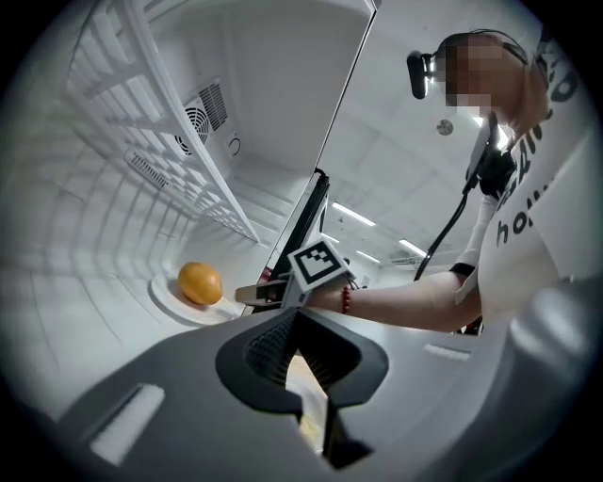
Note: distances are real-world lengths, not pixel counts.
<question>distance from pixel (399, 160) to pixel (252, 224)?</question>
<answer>328.1cm</answer>
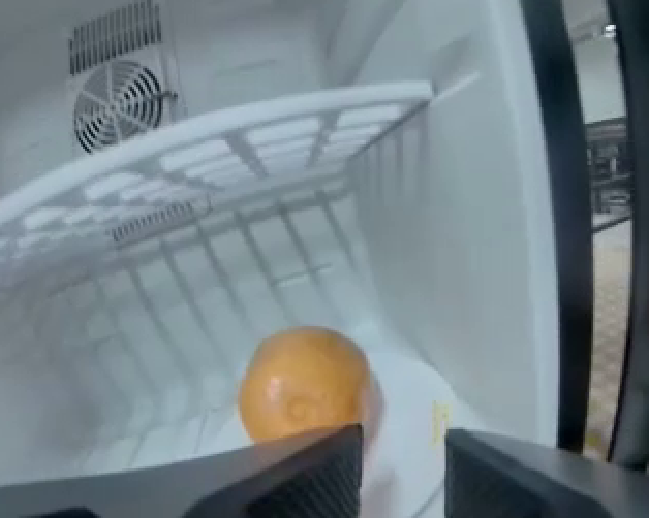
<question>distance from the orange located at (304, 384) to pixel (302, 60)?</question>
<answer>24.7cm</answer>
